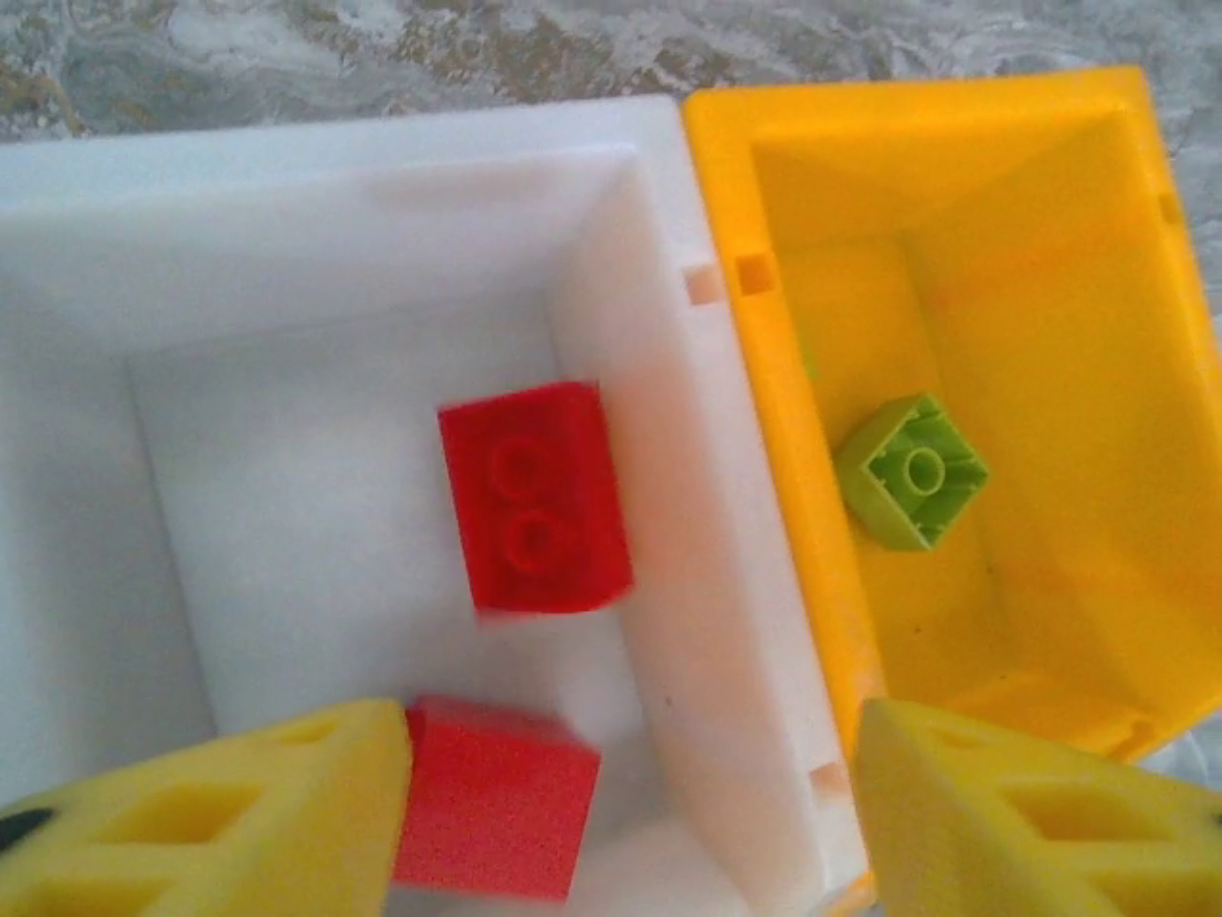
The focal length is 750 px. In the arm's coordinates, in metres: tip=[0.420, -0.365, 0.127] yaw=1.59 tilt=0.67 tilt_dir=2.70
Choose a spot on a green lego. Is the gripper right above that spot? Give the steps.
Green lego: at (913, 469)
Going straight down, the gripper lands at: (497, 654)
Error right in the image ≈ 0.113 m
Error up in the image ≈ 0.049 m
Image right, in the arm's axes = (cos(yaw), sin(yaw)) = (cos(1.59), sin(1.59)) = (-0.019, 1.000)
Image up, in the arm's axes = (-sin(yaw), cos(yaw)) = (-1.000, -0.019)
Move = error right × image right + error up × image up = 0.113 × (-0.019, 1.000) + 0.049 × (-1.000, -0.019) = (-0.051, 0.112) m
New position = tip + move = (0.420, -0.365) + (-0.051, 0.112) = (0.369, -0.253) m
Distance to move = √((-0.051)² + 0.112²) = 0.123 m
Lined up (within 0.02 m)? 0.123 ≥ 0.02, so no
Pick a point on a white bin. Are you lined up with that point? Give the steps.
White bin: at (285, 211)
Going straight down, the gripper lands at: (497, 654)
Error right in the image ≈ -0.048 m
Error up in the image ≈ 0.078 m
Image right, in the arm's axes = (cos(yaw), sin(yaw)) = (cos(1.59), sin(1.59)) = (-0.019, 1.000)
Image up, in the arm's axes = (-sin(yaw), cos(yaw)) = (-1.000, -0.019)
Move = error right × image right + error up × image up = -0.048 × (-0.019, 1.000) + 0.078 × (-1.000, -0.019) = (-0.077, -0.049) m
New position = tip + move = (0.420, -0.365) + (-0.077, -0.049) = (0.343, -0.414) m
Distance to move = √((-0.077)² + (-0.049)²) = 0.091 m
Lined up (within 0.02 m)? 0.091 ≥ 0.02, so no
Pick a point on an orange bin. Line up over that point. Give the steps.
Orange bin: at (1070, 230)
Going straight down, the gripper lands at: (497, 654)
Error right in the image ≈ 0.130 m
Error up in the image ≈ 0.105 m
Image right, in the arm's axes = (cos(yaw), sin(yaw)) = (cos(1.59), sin(1.59)) = (-0.019, 1.000)
Image up, in the arm's axes = (-sin(yaw), cos(yaw)) = (-1.000, -0.019)
Move = error right × image right + error up × image up = 0.130 × (-0.019, 1.000) + 0.105 × (-1.000, -0.019) = (-0.107, 0.128) m
New position = tip + move = (0.420, -0.365) + (-0.107, 0.128) = (0.313, -0.237) m
Distance to move = √((-0.107)² + 0.128²) = 0.167 m
Already lined up (within 0.02 m)? 0.167 ≥ 0.02, so no
